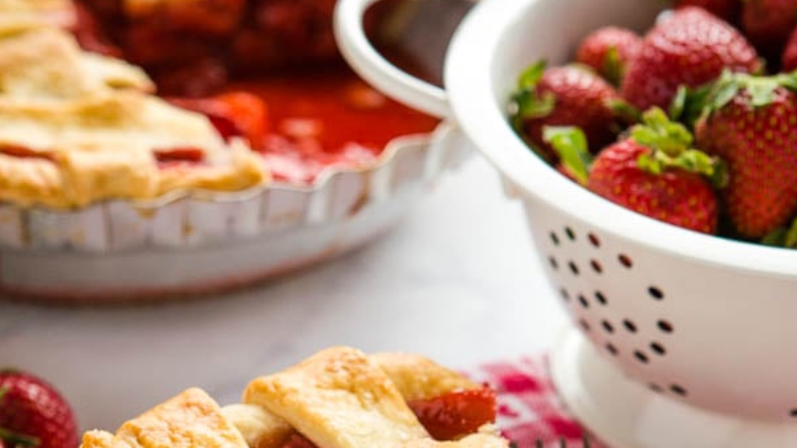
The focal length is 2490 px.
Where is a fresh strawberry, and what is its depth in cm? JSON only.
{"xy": [650, 172], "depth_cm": 63.1}
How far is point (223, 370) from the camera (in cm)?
75.7
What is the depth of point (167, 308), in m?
0.785
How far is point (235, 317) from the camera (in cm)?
78.5
